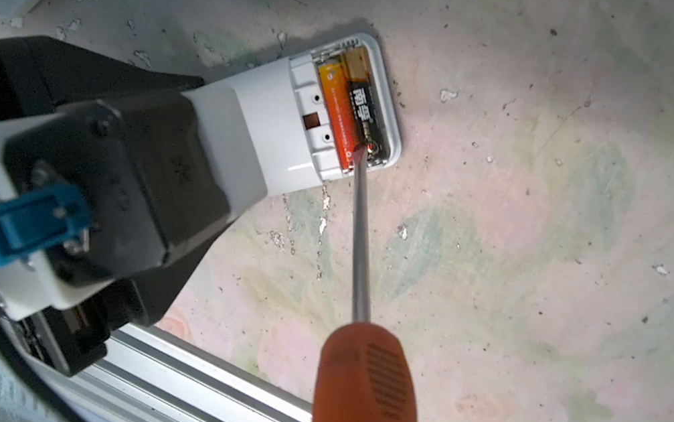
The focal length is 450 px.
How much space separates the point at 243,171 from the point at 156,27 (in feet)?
0.47

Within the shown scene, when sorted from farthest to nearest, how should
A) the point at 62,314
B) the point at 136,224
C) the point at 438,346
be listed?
the point at 438,346 → the point at 62,314 → the point at 136,224

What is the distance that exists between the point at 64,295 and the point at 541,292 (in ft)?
0.61

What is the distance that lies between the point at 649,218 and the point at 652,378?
7.4cm

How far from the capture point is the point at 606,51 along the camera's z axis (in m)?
0.17

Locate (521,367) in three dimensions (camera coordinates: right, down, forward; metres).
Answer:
(0.092, 0.073, 0.221)

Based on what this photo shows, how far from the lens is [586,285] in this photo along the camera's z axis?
19.8cm

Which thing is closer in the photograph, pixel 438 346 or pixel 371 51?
pixel 371 51

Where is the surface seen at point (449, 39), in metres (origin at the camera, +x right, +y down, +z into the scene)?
(0.047, -0.065, 0.185)

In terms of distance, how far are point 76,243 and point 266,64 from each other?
12.8cm

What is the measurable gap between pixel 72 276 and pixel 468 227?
16.0cm

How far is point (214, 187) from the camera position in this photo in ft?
0.35

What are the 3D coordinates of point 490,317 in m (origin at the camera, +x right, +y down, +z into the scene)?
(0.075, 0.049, 0.217)

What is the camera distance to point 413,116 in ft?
0.65

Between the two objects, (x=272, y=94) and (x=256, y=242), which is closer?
(x=272, y=94)

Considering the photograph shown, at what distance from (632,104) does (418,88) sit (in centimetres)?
8.3

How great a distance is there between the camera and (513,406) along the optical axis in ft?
0.75

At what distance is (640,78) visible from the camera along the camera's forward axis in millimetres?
168

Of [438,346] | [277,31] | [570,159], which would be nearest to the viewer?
[570,159]

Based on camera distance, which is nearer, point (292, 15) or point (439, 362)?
point (292, 15)

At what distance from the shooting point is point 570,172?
18.6cm

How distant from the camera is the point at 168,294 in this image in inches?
6.97

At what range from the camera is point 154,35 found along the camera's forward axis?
0.23 meters
